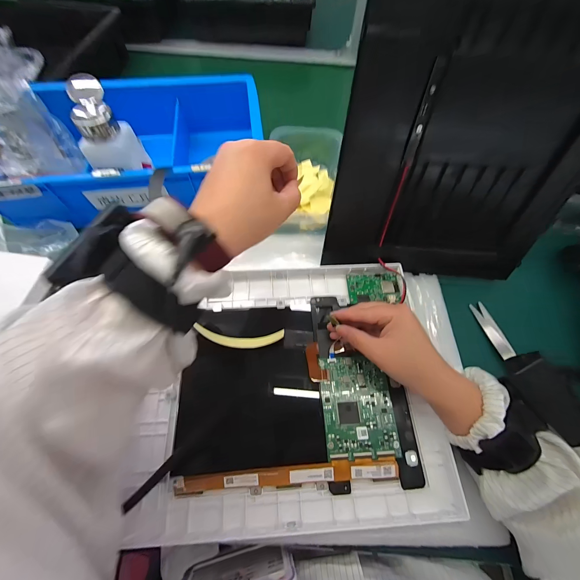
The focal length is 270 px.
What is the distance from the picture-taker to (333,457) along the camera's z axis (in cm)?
25.1

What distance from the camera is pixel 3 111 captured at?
29.0 cm

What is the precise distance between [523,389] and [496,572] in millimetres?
157

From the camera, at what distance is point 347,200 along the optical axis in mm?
285

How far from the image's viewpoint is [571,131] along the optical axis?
0.24 meters

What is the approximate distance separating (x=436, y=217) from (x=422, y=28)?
166 millimetres

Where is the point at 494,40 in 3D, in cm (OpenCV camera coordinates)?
(15.4, -18.8, 20.3)

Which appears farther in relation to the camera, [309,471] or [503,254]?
[503,254]

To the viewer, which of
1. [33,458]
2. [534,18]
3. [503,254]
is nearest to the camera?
[33,458]

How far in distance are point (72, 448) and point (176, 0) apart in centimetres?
84.8

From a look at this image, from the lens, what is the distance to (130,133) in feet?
1.06

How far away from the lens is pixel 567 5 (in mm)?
187

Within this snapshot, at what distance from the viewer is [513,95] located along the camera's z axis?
0.22 metres

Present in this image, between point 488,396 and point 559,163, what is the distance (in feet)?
0.75

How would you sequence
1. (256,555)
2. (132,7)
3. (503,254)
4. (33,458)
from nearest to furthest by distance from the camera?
(33,458) → (256,555) → (503,254) → (132,7)

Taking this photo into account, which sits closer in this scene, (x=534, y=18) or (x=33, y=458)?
(x=33, y=458)

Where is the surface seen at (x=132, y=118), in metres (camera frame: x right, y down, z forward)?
(-0.219, -0.239, 0.375)

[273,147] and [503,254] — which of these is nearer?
[273,147]

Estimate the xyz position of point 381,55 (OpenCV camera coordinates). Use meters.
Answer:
(0.071, -0.181, 0.208)

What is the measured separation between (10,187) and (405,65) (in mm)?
430

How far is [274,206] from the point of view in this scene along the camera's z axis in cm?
18.9

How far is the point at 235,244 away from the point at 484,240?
0.30m

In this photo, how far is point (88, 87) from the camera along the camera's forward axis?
0.29 meters
